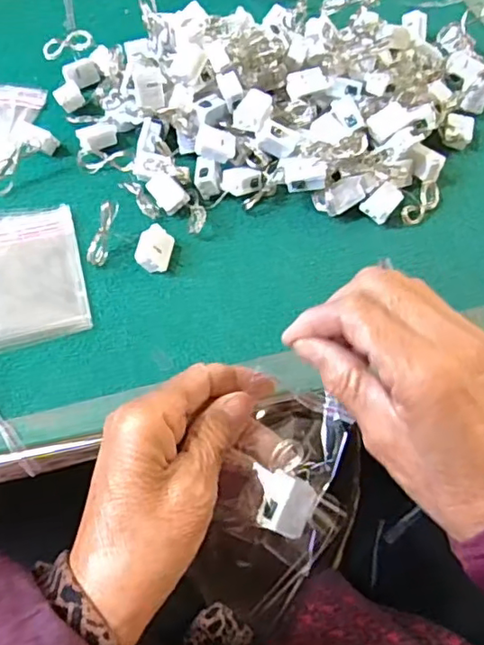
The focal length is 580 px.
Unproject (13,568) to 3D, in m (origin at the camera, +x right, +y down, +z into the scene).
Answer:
(-0.101, 0.108, 0.257)

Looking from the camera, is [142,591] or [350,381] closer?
[142,591]

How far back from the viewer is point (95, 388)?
1.075 ft

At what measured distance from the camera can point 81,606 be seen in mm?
233

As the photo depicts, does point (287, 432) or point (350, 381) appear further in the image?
point (287, 432)

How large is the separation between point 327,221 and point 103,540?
0.255 metres

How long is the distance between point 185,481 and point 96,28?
436 millimetres

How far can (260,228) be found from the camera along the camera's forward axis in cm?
39.4

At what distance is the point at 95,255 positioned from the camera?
0.363m

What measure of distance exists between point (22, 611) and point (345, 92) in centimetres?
37.1

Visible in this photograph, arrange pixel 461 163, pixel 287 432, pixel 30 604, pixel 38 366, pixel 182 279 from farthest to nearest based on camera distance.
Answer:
pixel 461 163
pixel 182 279
pixel 38 366
pixel 287 432
pixel 30 604

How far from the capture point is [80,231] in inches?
14.92

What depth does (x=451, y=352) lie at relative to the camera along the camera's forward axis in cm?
23.7

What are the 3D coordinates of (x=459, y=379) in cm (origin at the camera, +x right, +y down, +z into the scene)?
(8.4, 2.2, 23.5)

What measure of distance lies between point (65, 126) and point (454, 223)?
294 mm

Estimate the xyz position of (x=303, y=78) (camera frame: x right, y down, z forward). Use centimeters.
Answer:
(4.4, -17.6, 40.7)

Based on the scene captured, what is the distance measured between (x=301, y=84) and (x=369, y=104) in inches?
2.02

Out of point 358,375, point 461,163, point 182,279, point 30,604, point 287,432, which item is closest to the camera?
point 30,604

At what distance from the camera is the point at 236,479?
296 millimetres

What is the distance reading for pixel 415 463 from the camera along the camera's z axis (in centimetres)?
25.0

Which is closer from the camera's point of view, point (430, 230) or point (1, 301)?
point (1, 301)

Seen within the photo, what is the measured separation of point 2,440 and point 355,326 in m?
0.196

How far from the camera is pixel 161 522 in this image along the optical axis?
0.792ft
